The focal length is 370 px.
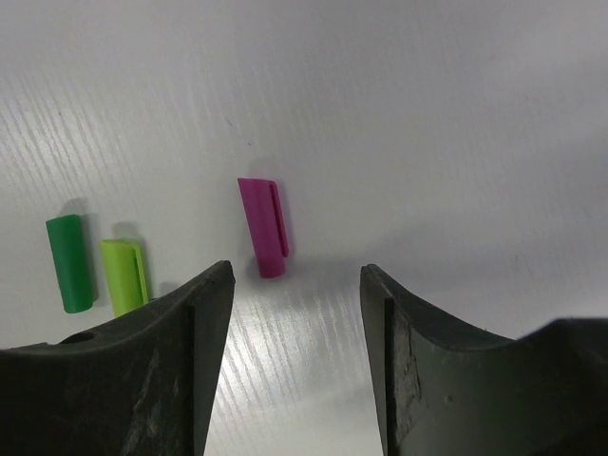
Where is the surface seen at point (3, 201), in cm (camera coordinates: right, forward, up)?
(-13.0, 15.6, 1.0)

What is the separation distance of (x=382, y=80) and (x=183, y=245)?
10.5cm

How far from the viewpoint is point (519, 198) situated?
5.99 inches

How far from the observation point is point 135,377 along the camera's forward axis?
6.8cm

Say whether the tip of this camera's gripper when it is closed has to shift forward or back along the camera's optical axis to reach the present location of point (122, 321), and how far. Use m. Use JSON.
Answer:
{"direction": "back", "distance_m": 0.062}

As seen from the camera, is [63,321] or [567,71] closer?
[567,71]

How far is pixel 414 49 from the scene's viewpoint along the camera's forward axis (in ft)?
0.468

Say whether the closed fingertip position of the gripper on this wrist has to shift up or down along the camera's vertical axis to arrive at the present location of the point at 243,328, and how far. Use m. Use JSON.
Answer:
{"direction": "down", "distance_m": 0.029}

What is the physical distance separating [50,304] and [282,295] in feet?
0.340

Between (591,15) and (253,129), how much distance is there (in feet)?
0.443

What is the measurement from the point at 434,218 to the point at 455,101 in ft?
0.155

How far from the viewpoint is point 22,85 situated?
0.484 ft

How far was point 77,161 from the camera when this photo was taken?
0.153 meters

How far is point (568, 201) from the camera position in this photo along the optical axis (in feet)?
0.498

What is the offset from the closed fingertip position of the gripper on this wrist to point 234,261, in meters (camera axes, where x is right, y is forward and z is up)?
(-0.030, 0.010, 0.001)

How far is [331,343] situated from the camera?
0.165m

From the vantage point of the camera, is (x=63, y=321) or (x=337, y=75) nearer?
(x=337, y=75)

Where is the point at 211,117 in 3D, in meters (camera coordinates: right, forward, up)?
(-0.040, 0.148, 0.043)

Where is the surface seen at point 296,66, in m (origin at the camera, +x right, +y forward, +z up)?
(-0.006, 0.144, 0.062)

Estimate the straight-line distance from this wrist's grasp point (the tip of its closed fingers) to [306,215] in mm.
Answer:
22

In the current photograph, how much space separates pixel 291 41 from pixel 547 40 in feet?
0.322

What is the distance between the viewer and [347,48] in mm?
143

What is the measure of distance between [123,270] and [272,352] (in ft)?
0.238

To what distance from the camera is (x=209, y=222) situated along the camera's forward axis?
0.512ft

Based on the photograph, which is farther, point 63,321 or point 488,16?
point 63,321
